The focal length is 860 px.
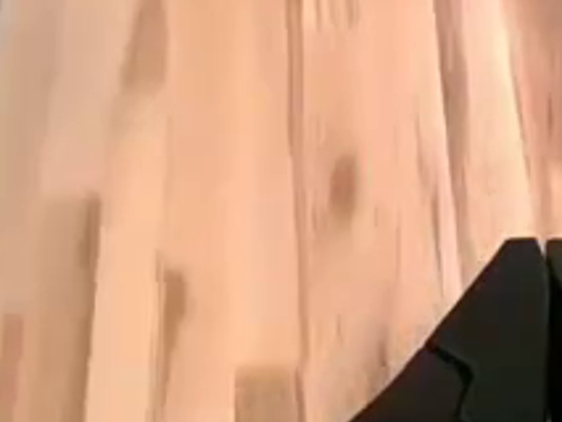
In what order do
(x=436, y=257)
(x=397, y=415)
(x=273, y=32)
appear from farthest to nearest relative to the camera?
(x=273, y=32), (x=436, y=257), (x=397, y=415)

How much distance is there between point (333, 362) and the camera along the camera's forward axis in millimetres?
495

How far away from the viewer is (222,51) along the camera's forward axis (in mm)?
587

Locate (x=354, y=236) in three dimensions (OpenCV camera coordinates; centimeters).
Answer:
(4.5, 1.5, 51.5)

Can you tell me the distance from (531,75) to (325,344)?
0.661ft

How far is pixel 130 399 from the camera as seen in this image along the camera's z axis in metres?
0.530

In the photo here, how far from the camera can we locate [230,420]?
0.506 metres

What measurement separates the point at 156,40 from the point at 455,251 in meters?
0.257

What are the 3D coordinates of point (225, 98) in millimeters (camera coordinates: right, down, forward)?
(-34, -73, 574)

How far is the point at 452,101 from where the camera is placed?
1.705 ft

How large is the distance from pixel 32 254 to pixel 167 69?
14.3 centimetres

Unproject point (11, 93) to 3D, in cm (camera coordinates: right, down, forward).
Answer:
(-17.8, -8.2, 63.2)

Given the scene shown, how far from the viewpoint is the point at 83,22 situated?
634mm

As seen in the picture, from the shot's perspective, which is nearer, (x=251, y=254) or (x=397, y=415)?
(x=397, y=415)

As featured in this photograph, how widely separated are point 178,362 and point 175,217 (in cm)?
8.8

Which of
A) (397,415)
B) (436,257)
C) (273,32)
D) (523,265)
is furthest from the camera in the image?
(273,32)

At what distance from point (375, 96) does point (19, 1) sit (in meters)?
0.284

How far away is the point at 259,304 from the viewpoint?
1.711ft

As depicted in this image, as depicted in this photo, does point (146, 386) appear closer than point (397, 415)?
No

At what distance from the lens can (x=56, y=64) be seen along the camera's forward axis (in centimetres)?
62.9

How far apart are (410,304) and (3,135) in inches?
11.97

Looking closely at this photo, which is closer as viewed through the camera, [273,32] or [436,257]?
[436,257]

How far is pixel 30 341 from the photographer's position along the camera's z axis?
564mm
